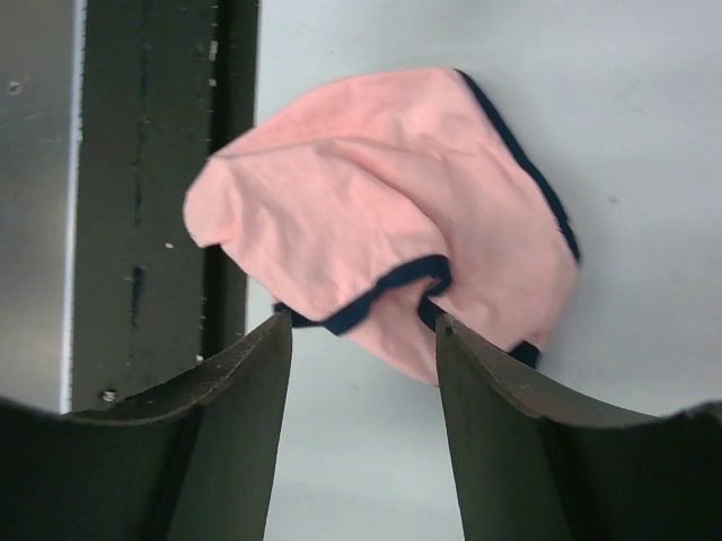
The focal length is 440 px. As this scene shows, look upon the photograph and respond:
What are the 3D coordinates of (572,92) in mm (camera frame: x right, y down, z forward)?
(134, -112, 281)

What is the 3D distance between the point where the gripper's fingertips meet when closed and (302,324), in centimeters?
16.6

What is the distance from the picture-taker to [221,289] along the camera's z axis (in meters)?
0.34

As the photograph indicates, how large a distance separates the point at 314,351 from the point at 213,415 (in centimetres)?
24.5

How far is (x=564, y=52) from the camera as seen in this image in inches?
11.13

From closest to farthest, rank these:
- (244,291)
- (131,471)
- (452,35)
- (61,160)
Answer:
(131,471) < (452,35) < (244,291) < (61,160)

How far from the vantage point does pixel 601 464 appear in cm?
5.0

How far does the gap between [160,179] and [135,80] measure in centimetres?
8.3

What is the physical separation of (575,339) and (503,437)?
23.1cm

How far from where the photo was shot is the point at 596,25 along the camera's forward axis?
27.9 cm

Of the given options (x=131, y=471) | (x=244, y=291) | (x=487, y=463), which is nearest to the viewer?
(x=131, y=471)

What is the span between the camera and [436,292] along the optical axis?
11.07 inches

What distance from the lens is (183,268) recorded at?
34.1 centimetres

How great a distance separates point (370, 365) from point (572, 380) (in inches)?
5.19

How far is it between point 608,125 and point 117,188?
359 mm

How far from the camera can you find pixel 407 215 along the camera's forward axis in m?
0.28

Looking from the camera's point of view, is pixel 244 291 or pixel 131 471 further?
pixel 244 291

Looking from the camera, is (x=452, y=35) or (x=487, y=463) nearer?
(x=487, y=463)

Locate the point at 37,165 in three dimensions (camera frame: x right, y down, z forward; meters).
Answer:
(-0.272, -0.086, 0.370)

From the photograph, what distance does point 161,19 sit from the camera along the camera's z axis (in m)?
0.35

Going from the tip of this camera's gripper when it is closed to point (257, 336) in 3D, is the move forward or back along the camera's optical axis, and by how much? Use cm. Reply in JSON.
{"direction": "back", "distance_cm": 3.0}

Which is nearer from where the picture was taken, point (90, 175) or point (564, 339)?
point (564, 339)

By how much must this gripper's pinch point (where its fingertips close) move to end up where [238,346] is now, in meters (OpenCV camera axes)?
(-0.030, 0.003, -0.038)

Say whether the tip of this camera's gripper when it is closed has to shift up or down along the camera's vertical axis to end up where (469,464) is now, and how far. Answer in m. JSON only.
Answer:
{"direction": "down", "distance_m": 0.029}

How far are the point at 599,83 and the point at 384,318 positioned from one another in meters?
0.20

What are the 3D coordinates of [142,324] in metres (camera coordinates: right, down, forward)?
(-0.172, 0.044, 0.346)

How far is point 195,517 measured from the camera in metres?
0.07
